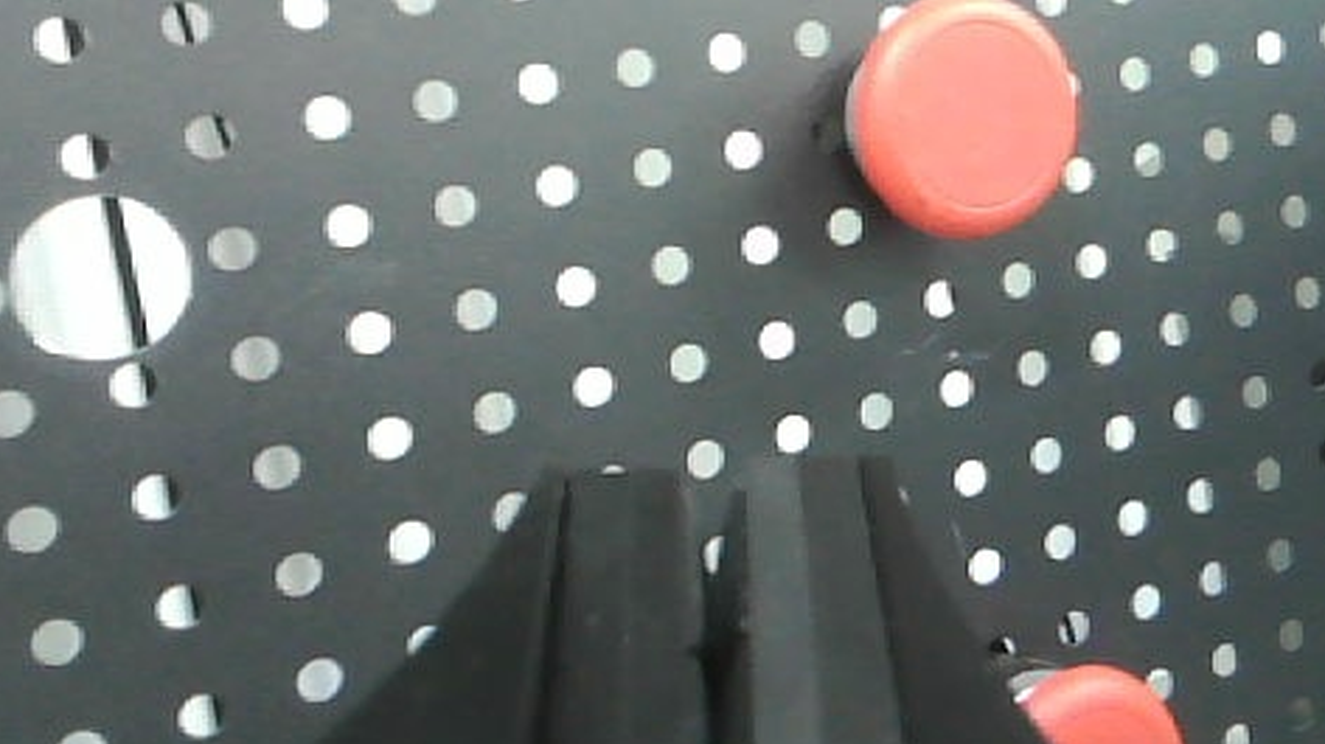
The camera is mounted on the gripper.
1. Splitting the image down the middle, would the left piece hold more or less of the round red button located at (964, 110) than the right piece? Answer in JSON.
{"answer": "less"}
2. If the image were mirrored left to right before planning, on which side, right or left, would the round red button located at (964, 110) appear? Answer in JSON.
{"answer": "left"}
